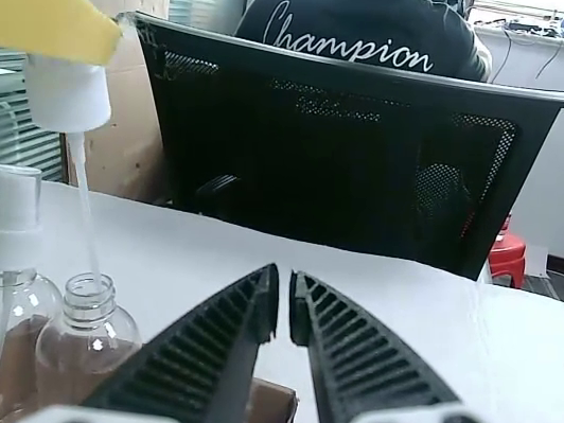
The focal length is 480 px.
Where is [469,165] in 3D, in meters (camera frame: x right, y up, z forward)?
(0.200, 0.049, 0.501)

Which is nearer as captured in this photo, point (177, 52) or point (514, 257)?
point (177, 52)

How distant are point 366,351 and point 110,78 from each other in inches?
48.77

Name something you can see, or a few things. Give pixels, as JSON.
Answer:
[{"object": "clear bottle", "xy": [86, 338]}, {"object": "black mesh chair", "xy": [383, 155]}]

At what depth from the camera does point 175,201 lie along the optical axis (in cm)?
70.3

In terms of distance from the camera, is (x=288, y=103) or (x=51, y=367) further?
(x=288, y=103)

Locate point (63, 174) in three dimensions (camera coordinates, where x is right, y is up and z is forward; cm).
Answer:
(-50.0, 8.5, 112.5)

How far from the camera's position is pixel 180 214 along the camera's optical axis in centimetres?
50.7

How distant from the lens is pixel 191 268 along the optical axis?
0.42m

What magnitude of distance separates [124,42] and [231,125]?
2.695 feet

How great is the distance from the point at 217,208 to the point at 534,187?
167.7cm

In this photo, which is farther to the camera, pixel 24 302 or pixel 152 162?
pixel 152 162

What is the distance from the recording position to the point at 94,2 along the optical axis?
109.0 cm

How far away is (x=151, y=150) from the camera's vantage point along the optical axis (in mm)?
1462

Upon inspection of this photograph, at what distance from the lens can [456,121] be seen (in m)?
0.46

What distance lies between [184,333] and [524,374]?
0.33 metres

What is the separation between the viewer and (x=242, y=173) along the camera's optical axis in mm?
592

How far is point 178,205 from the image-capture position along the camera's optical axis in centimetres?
70.2
